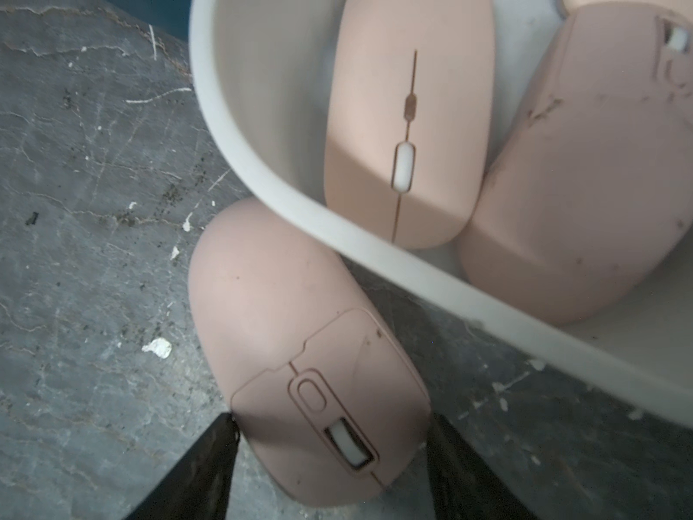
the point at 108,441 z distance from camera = 4.7 inches
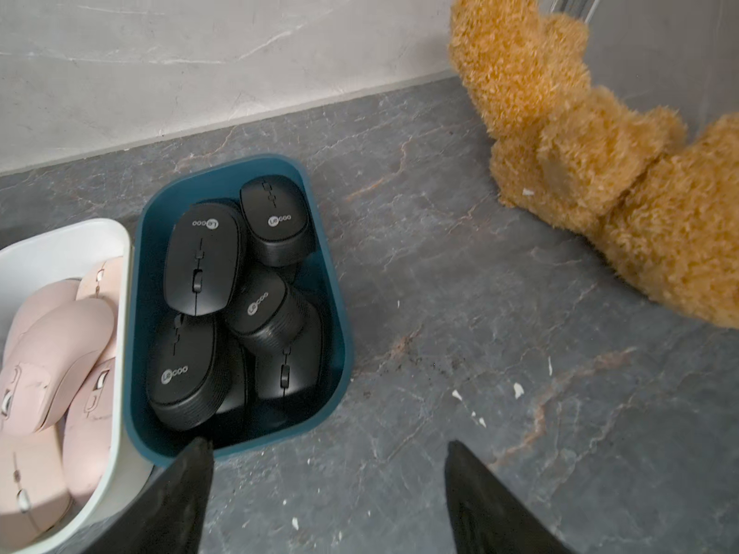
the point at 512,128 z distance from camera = 11.4 inches
